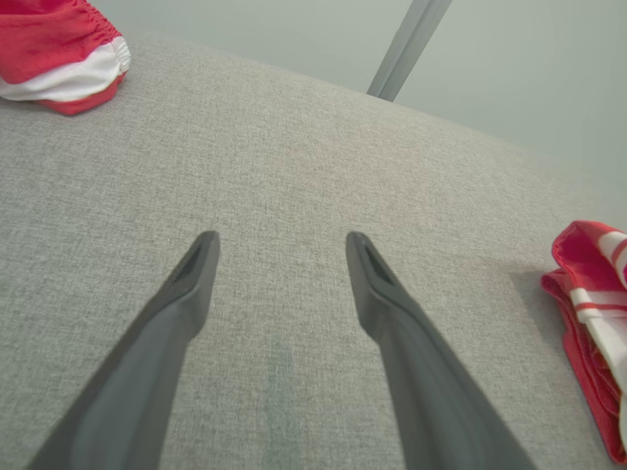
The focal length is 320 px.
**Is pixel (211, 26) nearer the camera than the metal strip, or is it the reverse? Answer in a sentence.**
Of pixel (211, 26) and the metal strip, the lower depth value goes to pixel (211, 26).

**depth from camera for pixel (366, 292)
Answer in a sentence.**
The z-distance from the camera to pixel (366, 292) is 8.6 cm.

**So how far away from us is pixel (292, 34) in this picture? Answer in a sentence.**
Pixel (292, 34) lies at roughly 58.9 cm from the camera.

